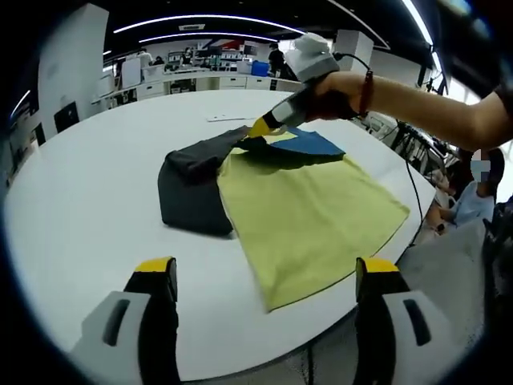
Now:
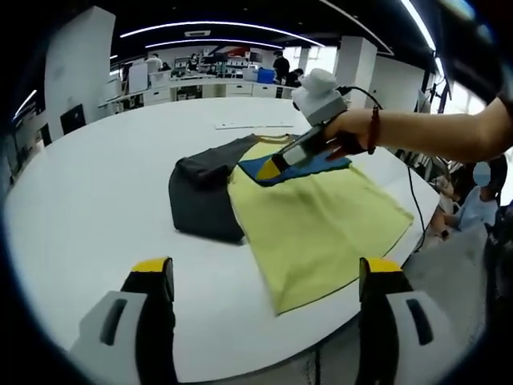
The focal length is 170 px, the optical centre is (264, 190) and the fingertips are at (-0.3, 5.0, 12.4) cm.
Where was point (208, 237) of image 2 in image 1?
[196, 231]
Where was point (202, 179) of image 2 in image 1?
[192, 171]
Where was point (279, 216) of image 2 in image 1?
[269, 208]
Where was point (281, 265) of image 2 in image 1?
[272, 259]
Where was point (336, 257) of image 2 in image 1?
[328, 251]
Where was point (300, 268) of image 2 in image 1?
[292, 262]
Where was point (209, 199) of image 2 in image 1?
[198, 192]
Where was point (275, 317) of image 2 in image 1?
[266, 313]
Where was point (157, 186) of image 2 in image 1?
[147, 181]
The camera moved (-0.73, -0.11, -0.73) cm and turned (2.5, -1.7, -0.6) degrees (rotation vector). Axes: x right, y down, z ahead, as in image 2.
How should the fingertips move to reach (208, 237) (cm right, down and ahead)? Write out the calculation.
In image 1: (196, 231)
Lens distortion: small
Corrected for the turn = (196, 231) rotated by (-2.5, 1.7, 0.6) degrees = (201, 238)
Shift in x = 201 - 208 = -7 px, too small to triangulate
Depth ≈ 21.9 cm
Right of the camera ≈ -7.7 cm
Down from the camera ≈ 6.5 cm
Offset = (right, down, depth) - fingertips = (-7.7, 6.5, 21.9) - (-0.3, 5.0, 12.4) = (-7.4, 1.5, 9.5) cm
Is that point where the fingertips would close? no
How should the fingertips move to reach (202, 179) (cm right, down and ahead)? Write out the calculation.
In image 1: (192, 171)
Lens distortion: small
Corrected for the turn = (192, 171) rotated by (-2.5, 1.7, 0.6) degrees = (198, 178)
Shift in x = 198 - 202 = -4 px, too small to triangulate
Depth ≈ 29.0 cm
Right of the camera ≈ -11.1 cm
Down from the camera ≈ -1.9 cm
Offset = (right, down, depth) - fingertips = (-11.1, -1.9, 29.0) - (-0.3, 5.0, 12.4) = (-10.8, -6.9, 16.6) cm
Is that point where the fingertips would close? no
